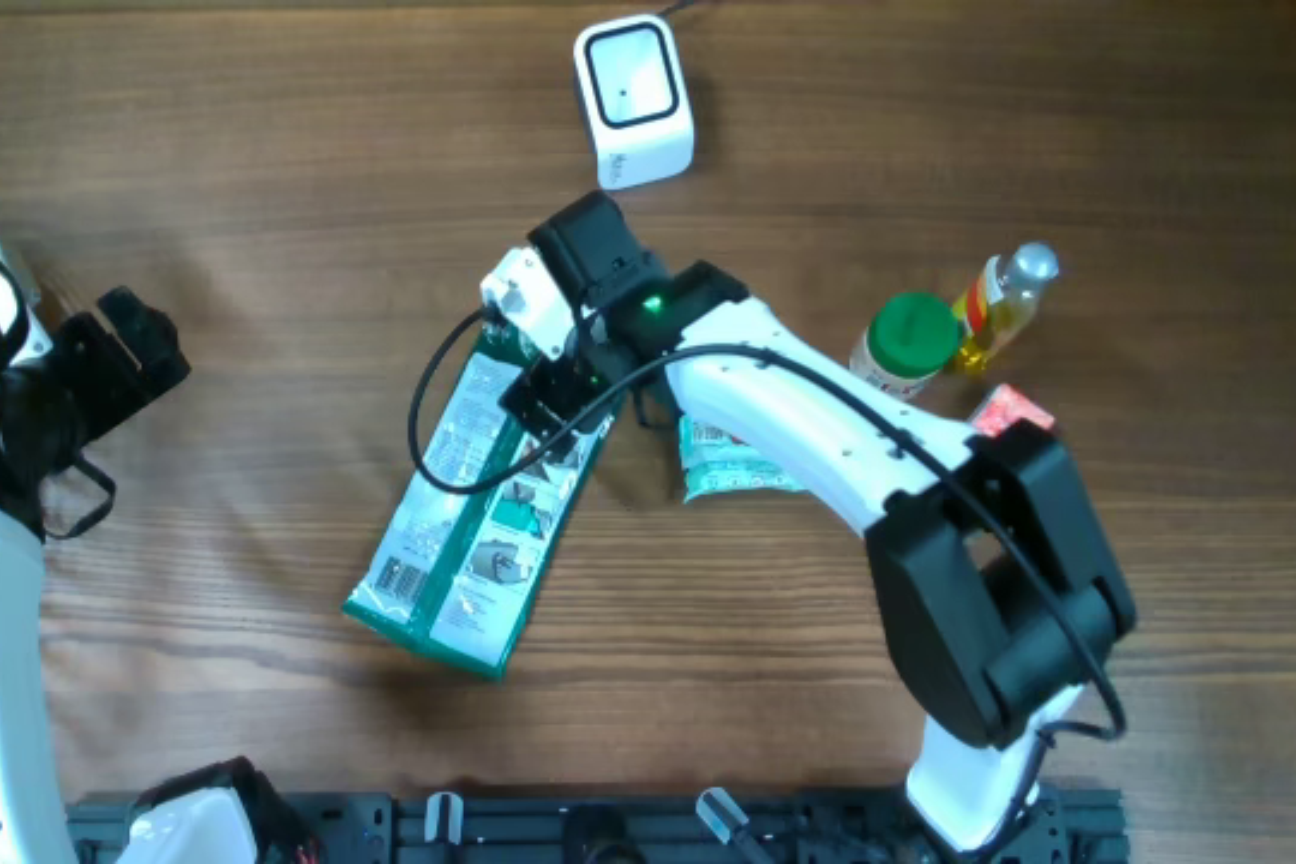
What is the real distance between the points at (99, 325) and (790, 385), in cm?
40.1
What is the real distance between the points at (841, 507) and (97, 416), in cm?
43.0
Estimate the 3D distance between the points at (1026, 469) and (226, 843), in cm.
48.9
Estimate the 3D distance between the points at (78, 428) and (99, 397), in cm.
3.7
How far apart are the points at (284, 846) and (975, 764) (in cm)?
43.8
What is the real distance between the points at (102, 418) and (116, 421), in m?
0.009
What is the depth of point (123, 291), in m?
0.664
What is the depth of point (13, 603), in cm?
47.0
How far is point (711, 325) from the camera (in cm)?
60.1
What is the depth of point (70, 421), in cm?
61.1
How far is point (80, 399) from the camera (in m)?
0.628
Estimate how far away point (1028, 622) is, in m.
0.478
